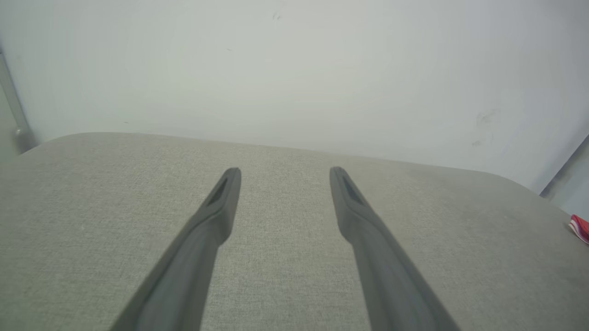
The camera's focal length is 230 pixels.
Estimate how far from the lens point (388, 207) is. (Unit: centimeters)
33.9 centimeters
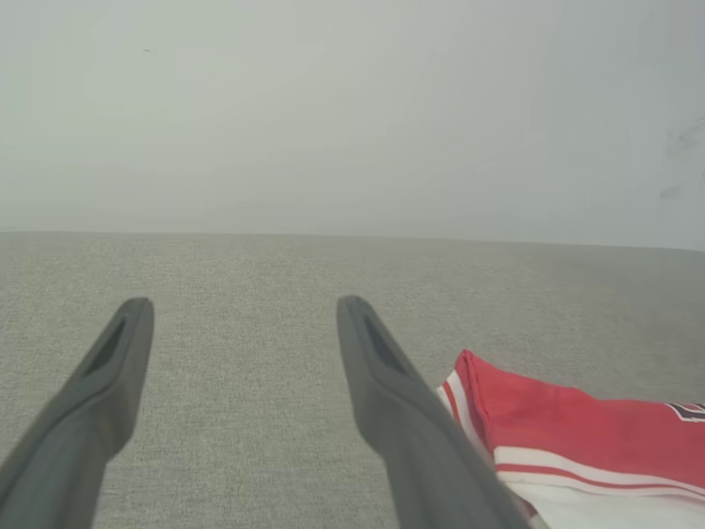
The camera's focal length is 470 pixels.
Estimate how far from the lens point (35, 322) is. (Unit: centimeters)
28.9 centimeters
